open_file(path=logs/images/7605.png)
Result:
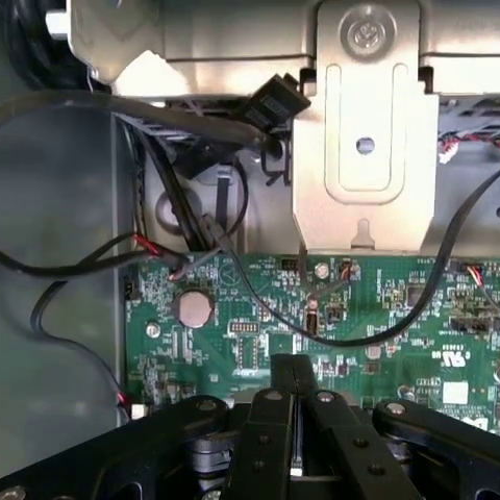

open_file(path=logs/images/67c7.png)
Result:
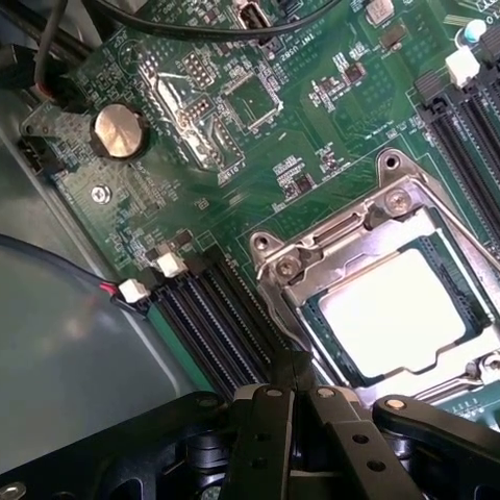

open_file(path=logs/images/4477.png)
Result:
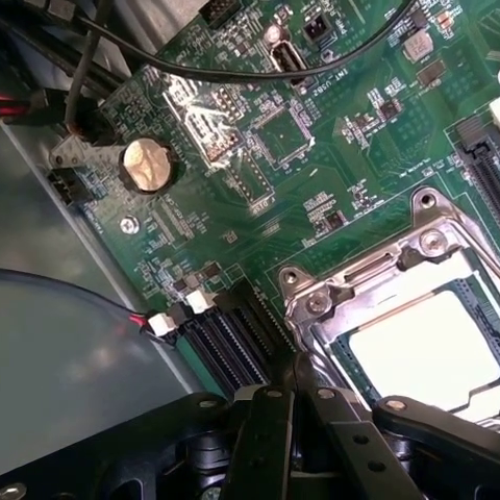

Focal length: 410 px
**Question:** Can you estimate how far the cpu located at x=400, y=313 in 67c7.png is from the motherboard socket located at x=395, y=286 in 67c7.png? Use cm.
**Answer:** I get 1.1 cm.

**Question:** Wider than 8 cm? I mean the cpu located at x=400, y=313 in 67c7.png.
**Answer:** nope

